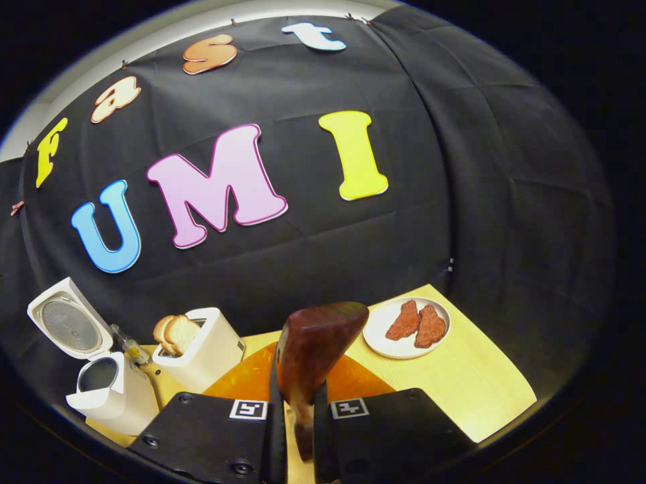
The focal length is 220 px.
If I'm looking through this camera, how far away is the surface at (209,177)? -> 20.3 in
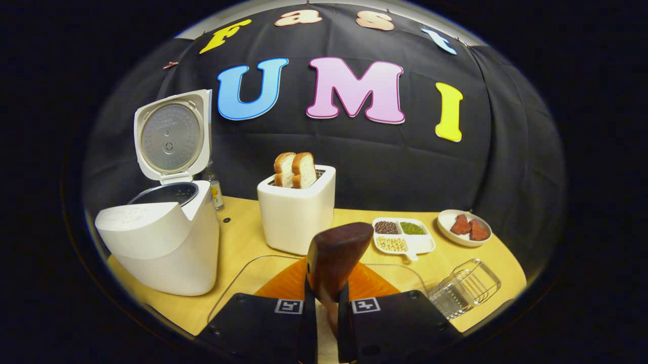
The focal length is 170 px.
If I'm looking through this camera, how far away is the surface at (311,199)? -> 10.6 in
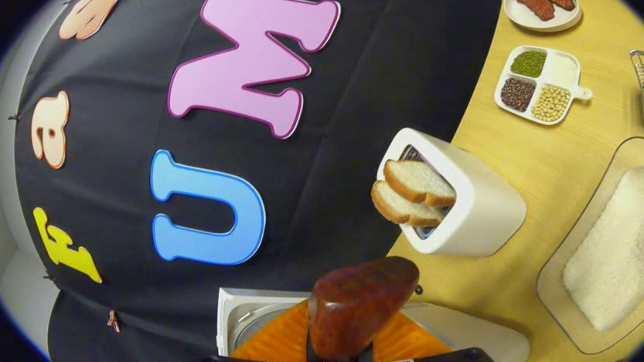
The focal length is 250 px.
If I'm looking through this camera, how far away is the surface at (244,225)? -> 22.6 in
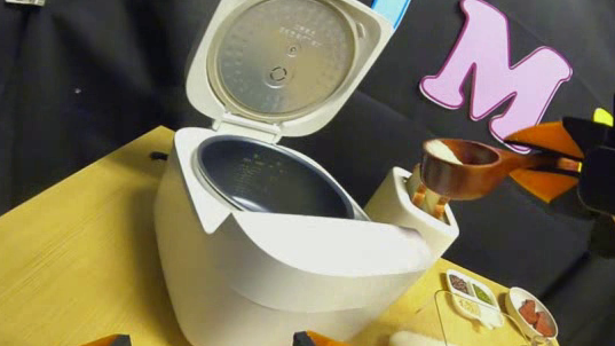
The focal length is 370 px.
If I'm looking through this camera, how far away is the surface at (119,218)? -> 17.6 in
